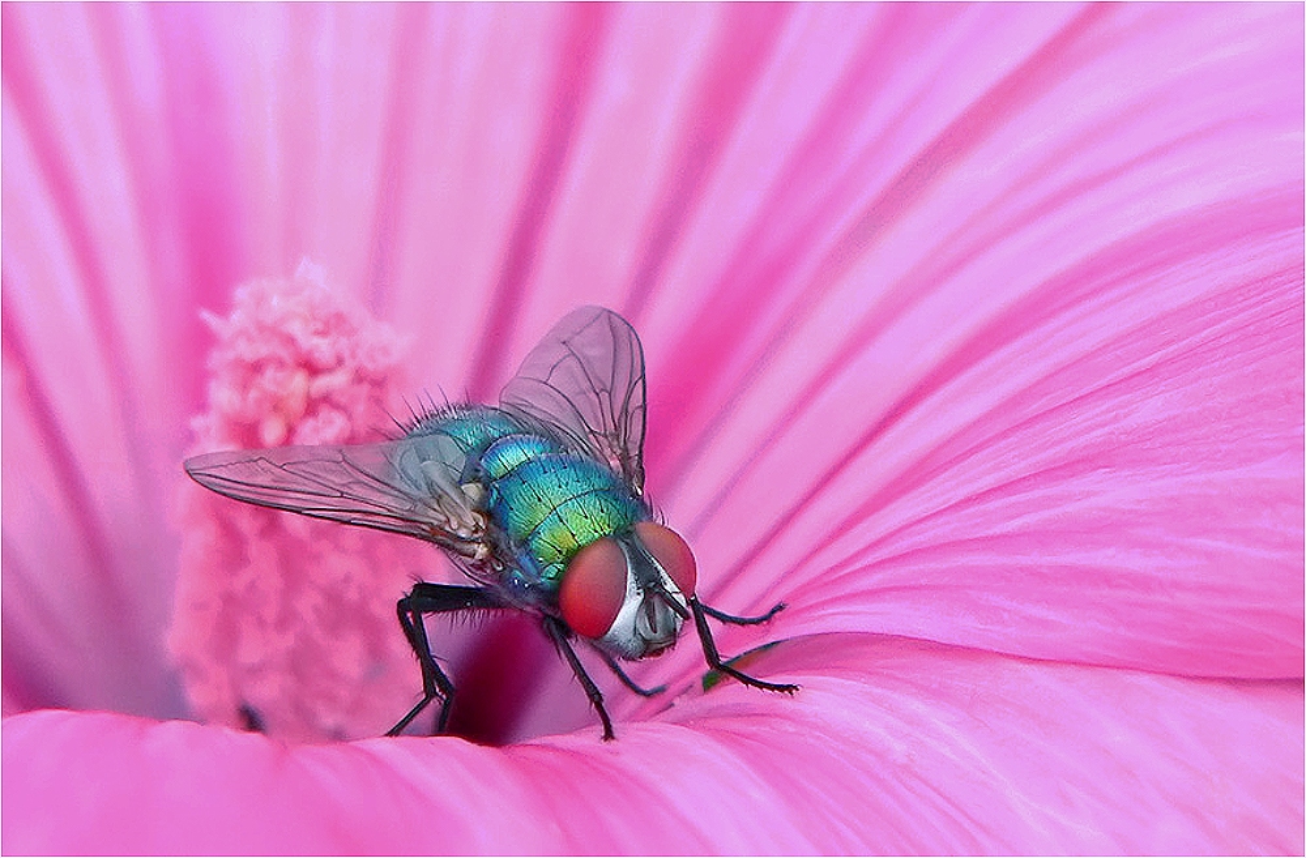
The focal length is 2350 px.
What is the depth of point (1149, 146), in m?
0.05
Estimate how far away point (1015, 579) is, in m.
0.05
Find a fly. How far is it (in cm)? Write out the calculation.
Position in the image: (515, 511)
Edges: (191, 459), (781, 605)
Size in pixels = sqrt((781 - 191)**2 + (605 - 459)**2) = 608 px
Physical size ~ 1.3 cm
Depth = focal length * physical size / size in pixels = 2350 * 1.3 / 608 = 5.0 cm
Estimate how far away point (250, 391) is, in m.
0.05
